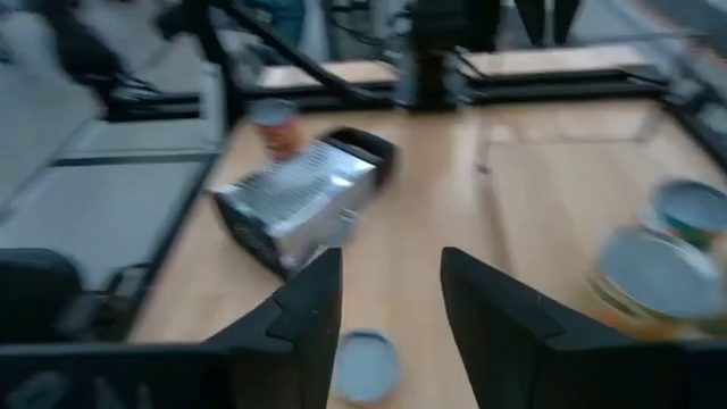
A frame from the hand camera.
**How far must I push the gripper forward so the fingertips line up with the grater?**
29.4 cm.

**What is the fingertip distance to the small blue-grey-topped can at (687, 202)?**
36.0 cm.

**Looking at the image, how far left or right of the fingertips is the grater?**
Left 9.1 cm.

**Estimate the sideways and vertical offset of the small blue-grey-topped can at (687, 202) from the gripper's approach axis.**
Right 28.3 cm / down 5.9 cm.

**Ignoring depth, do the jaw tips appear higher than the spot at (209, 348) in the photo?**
Yes.

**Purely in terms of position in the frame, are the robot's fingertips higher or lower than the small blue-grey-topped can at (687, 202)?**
Lower.

